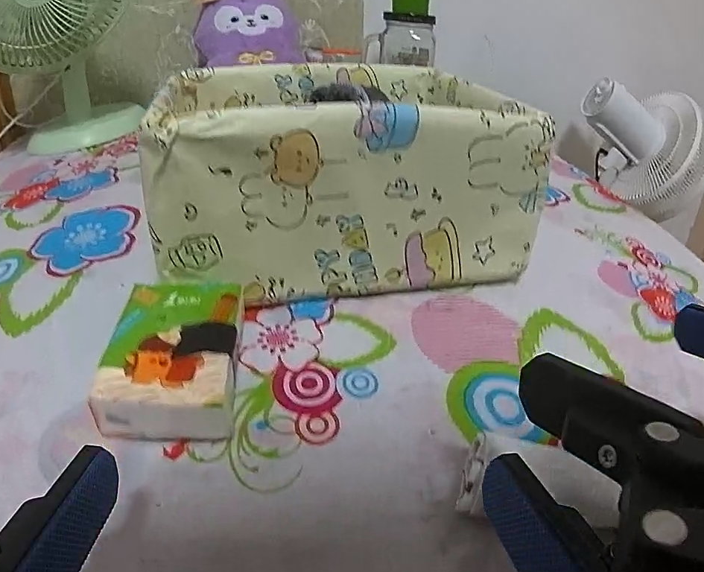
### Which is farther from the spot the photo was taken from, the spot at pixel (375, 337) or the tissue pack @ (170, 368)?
The spot at pixel (375, 337)

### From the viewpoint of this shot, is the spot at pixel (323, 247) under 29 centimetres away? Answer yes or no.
Yes

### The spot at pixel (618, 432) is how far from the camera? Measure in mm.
78 millimetres

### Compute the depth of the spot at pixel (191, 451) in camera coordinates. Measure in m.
0.155 metres

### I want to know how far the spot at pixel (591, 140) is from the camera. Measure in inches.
35.0 inches

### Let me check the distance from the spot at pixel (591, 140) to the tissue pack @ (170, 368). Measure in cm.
101.4 centimetres

